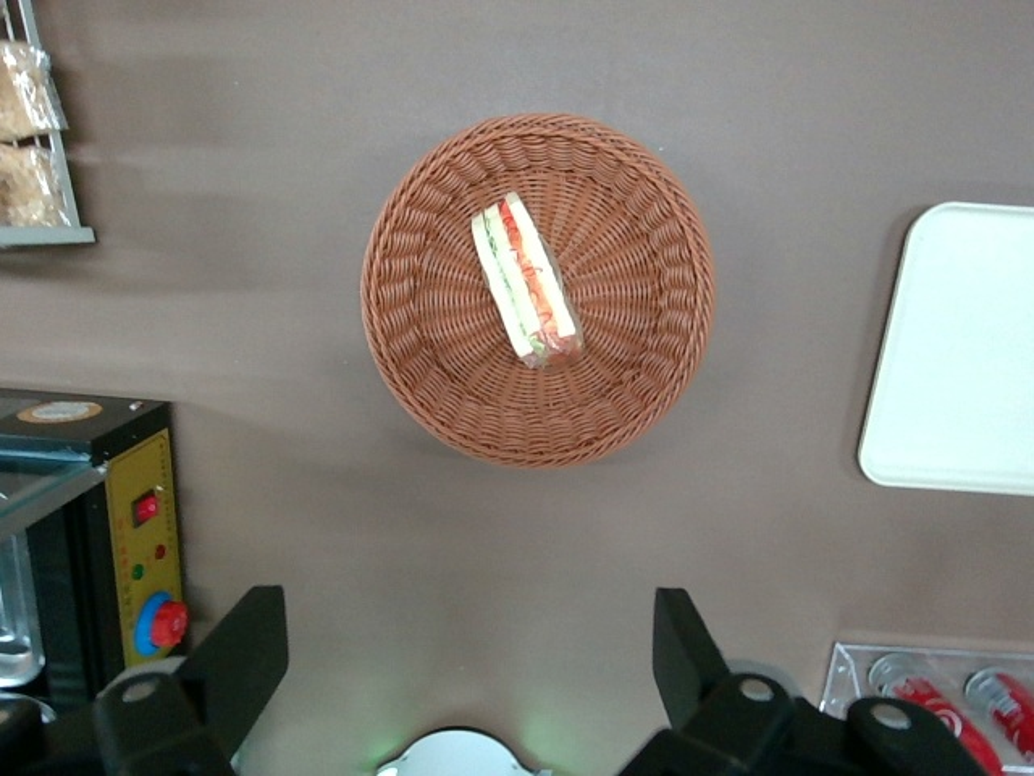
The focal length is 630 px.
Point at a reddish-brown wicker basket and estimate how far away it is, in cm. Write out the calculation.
Pixel: (616, 217)
Opposite edges: (362, 291), (713, 291)
Size in the image = 713 - 362 = 351 px
Real size ≈ 29.1 cm
Depth = focal length · real size / size in the image = 630 · 29.1 / 351 = 52.2 cm
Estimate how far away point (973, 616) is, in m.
0.661
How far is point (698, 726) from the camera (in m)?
0.094
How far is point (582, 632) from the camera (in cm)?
67.2
